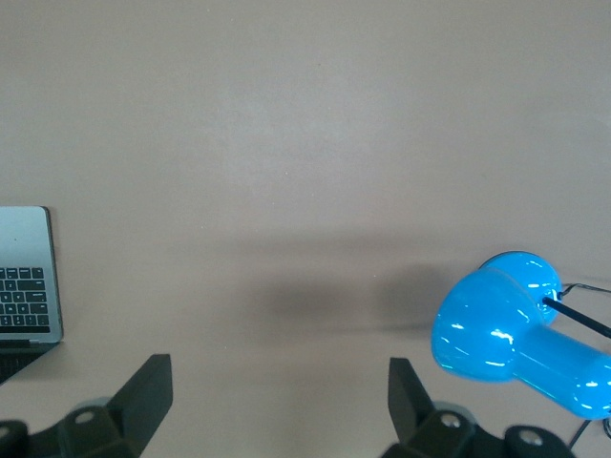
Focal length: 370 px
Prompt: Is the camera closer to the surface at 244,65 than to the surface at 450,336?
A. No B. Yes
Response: A

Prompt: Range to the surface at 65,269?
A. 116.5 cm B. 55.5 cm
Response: B

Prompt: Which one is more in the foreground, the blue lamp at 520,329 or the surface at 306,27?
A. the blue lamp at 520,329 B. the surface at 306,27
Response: A

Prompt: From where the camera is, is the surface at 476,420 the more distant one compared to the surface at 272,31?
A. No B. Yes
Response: B

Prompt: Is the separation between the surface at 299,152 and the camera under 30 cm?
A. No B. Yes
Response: A

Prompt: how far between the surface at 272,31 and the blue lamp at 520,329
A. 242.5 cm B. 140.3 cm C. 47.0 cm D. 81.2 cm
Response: C

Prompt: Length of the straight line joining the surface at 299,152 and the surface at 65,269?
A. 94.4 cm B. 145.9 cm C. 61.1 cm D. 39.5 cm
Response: D

